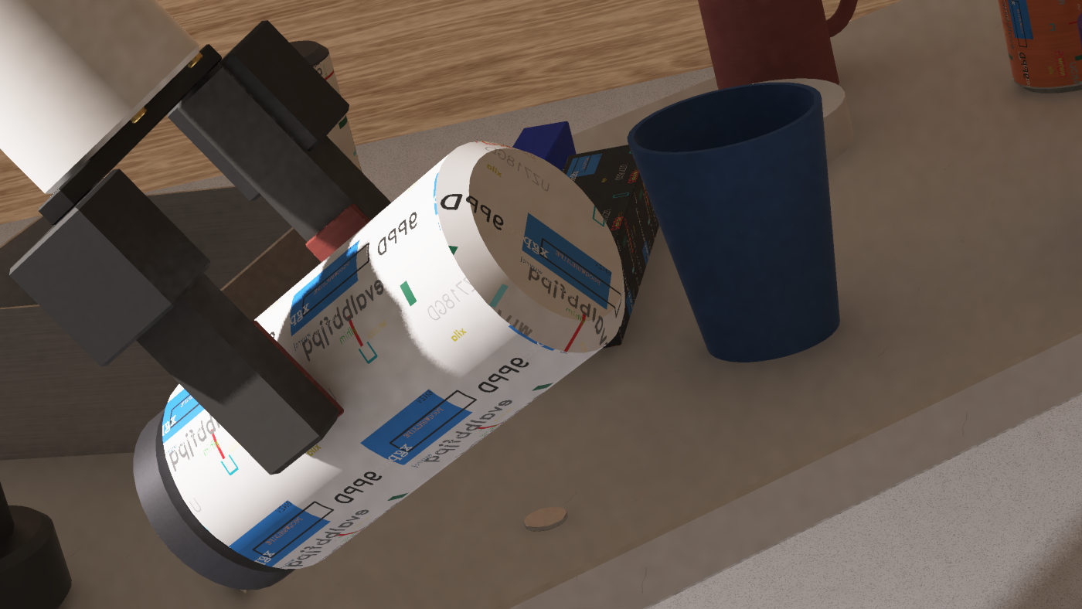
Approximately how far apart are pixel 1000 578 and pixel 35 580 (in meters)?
1.577

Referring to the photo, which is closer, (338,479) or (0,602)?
(338,479)

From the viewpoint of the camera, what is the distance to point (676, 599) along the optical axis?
2804mm

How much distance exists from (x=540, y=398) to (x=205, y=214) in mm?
254

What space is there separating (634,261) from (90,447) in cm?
27.8

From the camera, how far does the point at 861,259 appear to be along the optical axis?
56.01 inches

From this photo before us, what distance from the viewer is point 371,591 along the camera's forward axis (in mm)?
1204

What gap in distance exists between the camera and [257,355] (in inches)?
30.17

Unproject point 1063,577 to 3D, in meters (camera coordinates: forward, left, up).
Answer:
(2.660, -0.466, -0.244)

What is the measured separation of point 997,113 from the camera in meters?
1.575

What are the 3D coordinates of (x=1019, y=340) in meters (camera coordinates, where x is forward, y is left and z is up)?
(1.285, -0.207, -0.016)

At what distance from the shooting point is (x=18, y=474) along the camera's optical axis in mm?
1424

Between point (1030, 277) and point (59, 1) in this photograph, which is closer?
point (59, 1)

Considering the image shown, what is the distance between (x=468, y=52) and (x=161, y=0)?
46.1 centimetres

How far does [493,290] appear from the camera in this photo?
2.449ft

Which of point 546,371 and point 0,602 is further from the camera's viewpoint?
point 0,602

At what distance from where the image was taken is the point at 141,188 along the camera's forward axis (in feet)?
14.809

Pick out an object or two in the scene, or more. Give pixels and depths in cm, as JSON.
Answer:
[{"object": "cup", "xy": [746, 215], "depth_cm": 129.9}, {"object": "coin", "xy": [546, 518], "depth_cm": 122.5}]
